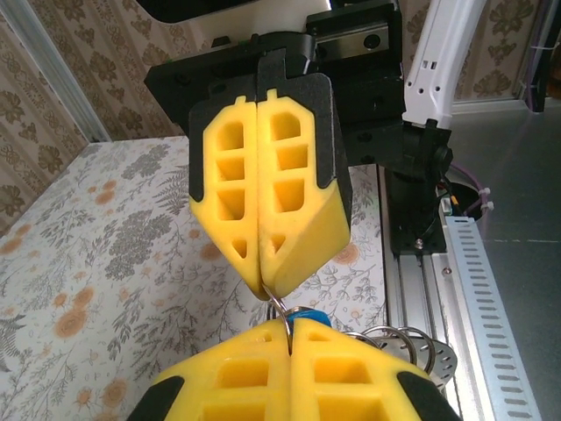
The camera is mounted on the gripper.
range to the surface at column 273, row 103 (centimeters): 11.4
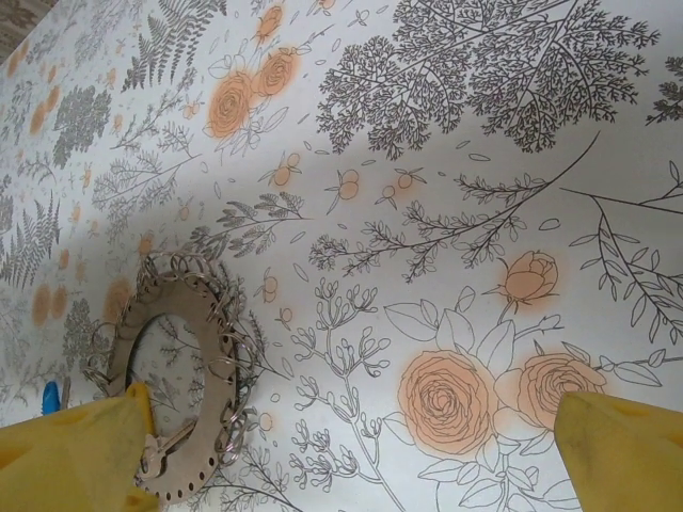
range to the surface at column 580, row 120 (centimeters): 14.7
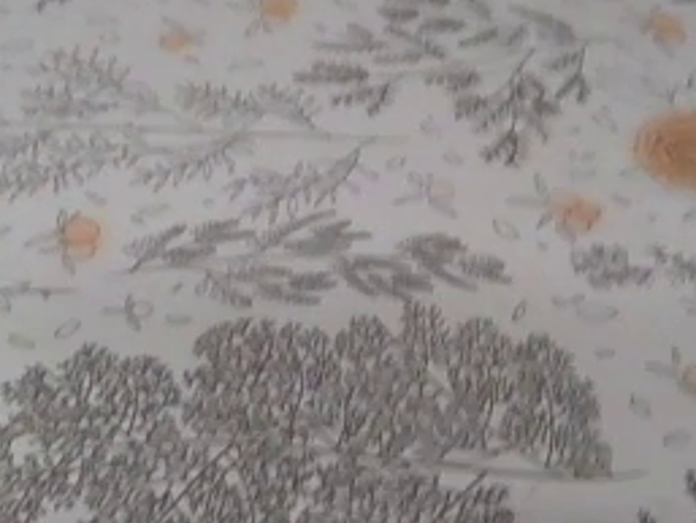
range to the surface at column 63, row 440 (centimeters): 25.6
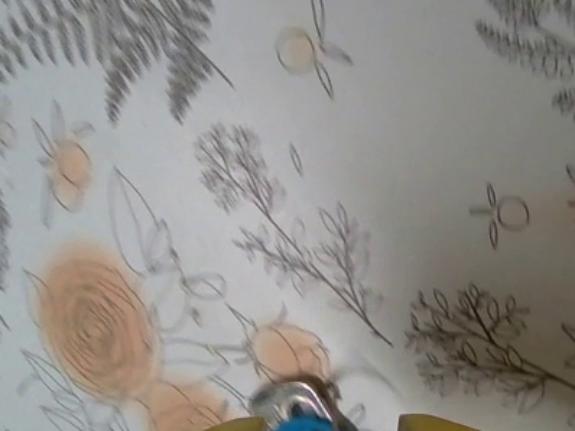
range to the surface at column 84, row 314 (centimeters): 15.3
